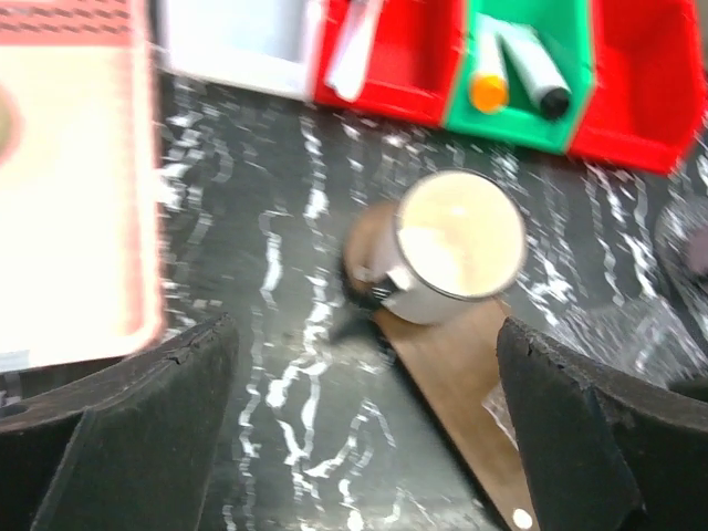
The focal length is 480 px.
Check whether the distance from the camera to pixel column 267, row 70 is below 0.56 meters. Yes.
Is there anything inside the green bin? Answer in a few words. Yes, two marker-like objects.
I want the one farther from the camera, pixel column 538, row 345 or pixel column 602, row 236. Pixel column 602, row 236.
Tell me the distance between the white cup near column 456, row 237 and the green bin near column 578, row 45. 0.263 meters.
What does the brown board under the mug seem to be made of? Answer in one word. Wood
Am I right that the green bin near column 578, row 45 is closer to the camera than the white cup near column 456, row 237, or not? No.
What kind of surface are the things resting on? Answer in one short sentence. They are on a black surface with a white marble pattern.
